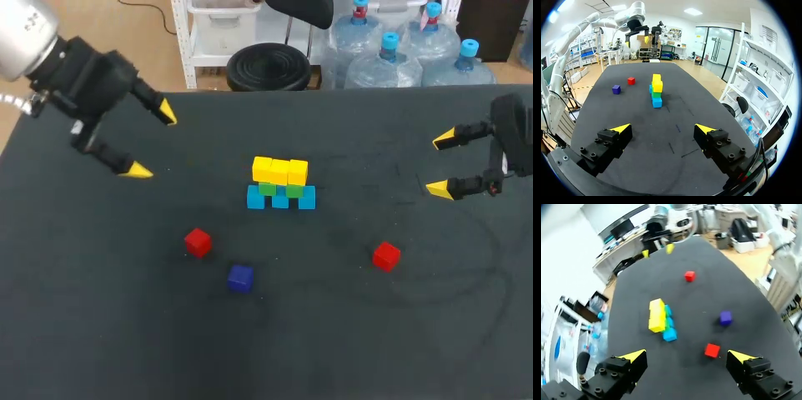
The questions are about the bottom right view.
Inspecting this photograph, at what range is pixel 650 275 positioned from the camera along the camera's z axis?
0.601 meters

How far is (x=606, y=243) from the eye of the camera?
2.598 meters

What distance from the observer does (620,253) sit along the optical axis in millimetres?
2877

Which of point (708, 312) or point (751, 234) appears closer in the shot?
point (708, 312)

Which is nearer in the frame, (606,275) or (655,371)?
(655,371)

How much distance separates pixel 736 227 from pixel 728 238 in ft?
1.014

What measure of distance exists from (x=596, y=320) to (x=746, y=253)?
2879mm

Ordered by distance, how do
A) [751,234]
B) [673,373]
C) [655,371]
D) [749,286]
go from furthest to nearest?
[751,234]
[749,286]
[655,371]
[673,373]

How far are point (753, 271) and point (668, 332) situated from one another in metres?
1.572

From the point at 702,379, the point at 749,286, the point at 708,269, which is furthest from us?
the point at 708,269

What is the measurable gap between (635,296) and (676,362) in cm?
38.4

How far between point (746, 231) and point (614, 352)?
219.1 cm

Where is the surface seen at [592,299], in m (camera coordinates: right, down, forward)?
(-1.532, -0.081, 1.752)

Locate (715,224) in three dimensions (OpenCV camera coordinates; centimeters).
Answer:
(104.0, -201.7, 216.7)

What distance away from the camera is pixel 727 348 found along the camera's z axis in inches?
9.93

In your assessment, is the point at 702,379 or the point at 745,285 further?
the point at 745,285

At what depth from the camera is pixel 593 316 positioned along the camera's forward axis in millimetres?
1608

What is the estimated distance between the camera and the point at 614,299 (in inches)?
24.73

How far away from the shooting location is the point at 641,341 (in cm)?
37.7

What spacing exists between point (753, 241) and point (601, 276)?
3.582 m

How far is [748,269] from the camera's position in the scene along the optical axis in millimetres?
1273

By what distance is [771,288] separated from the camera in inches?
19.17

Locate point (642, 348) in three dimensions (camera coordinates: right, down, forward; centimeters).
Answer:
(-10.8, 16.0, 36.0)
